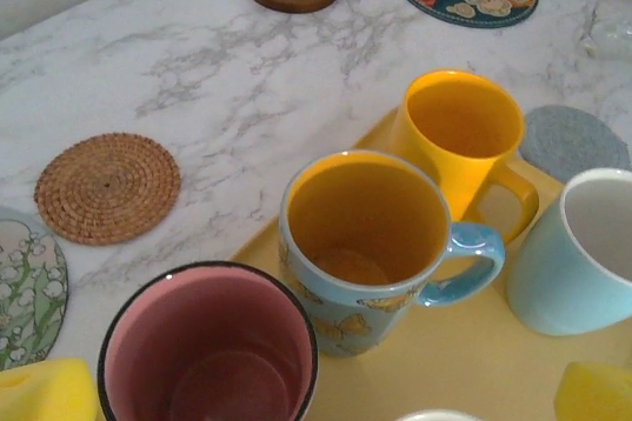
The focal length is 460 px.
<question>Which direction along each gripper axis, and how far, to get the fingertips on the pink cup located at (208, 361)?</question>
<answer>left by 7.4 cm, down by 13.5 cm and forward by 14.5 cm</answer>
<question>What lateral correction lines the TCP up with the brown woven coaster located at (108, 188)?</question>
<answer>left by 17.1 cm</answer>
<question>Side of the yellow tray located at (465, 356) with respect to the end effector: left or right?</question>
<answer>right</answer>
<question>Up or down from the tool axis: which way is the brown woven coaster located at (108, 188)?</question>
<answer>down</answer>
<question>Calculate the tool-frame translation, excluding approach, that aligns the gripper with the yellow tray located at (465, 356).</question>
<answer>right by 9.5 cm and down by 15.1 cm</answer>
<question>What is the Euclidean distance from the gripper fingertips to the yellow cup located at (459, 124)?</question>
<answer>29.2 cm</answer>
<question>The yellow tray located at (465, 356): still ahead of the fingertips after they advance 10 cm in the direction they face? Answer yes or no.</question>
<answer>yes</answer>
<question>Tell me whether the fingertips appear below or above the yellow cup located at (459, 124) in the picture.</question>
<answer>below</answer>
